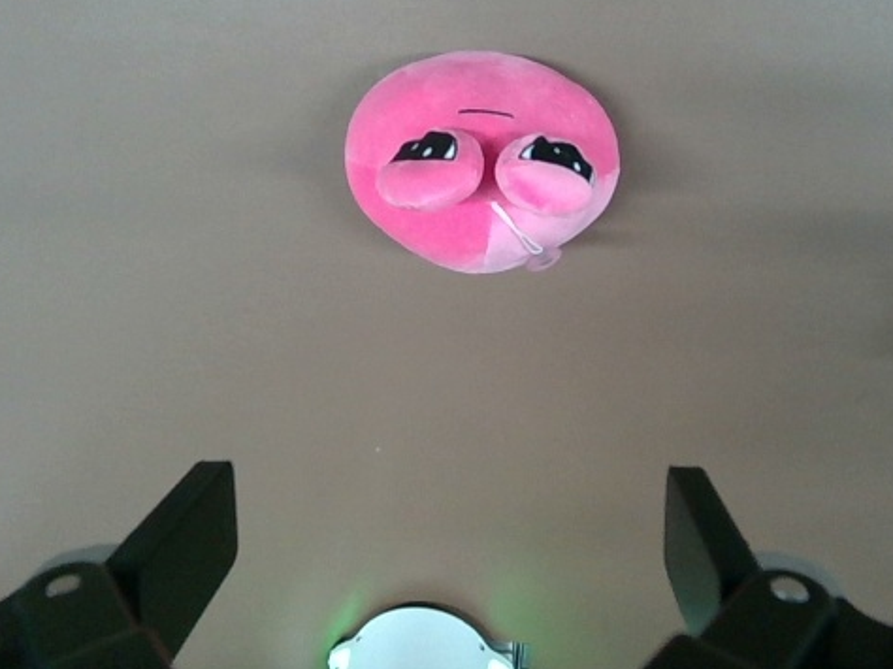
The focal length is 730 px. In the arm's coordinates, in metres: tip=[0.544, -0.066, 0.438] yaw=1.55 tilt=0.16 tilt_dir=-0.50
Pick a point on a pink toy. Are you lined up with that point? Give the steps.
Pink toy: at (481, 157)
Where the gripper would land: (516, 222)
Error right in the image ≈ -0.018 m
Error up in the image ≈ 0.045 m
Image right, in the arm's axes = (cos(yaw), sin(yaw)) = (cos(1.55), sin(1.55)) = (0.021, 1.000)
Image up, in the arm's axes = (-sin(yaw), cos(yaw)) = (-1.000, 0.021)
Move = error right × image right + error up × image up = -0.018 × (0.021, 1.000) + 0.045 × (-1.000, 0.021) = (-0.045, -0.017) m
New position = tip + move = (0.544, -0.066) + (-0.045, -0.017) = (0.499, -0.083) m
Length of the move = √((-0.045)² + (-0.017)²) = 0.048 m
Lined up (within 0.02 m)? 0.048 ≥ 0.02, so no
